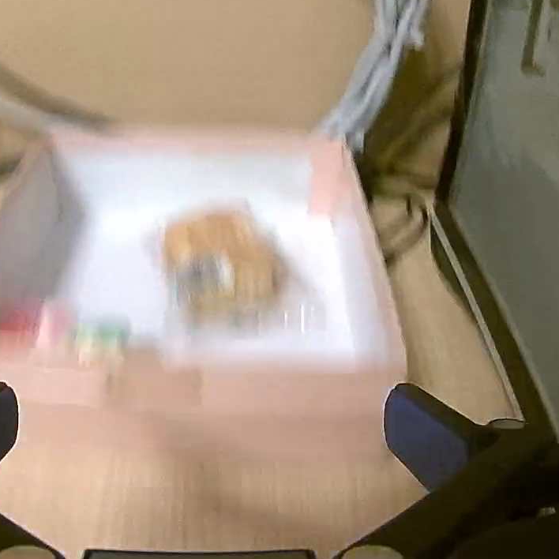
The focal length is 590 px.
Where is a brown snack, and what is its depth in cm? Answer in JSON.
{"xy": [223, 270], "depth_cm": 31.9}
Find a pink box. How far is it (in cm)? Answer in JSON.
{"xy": [88, 206], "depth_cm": 39.9}
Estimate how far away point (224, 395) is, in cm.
22.6
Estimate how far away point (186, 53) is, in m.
0.41
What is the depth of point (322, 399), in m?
0.23
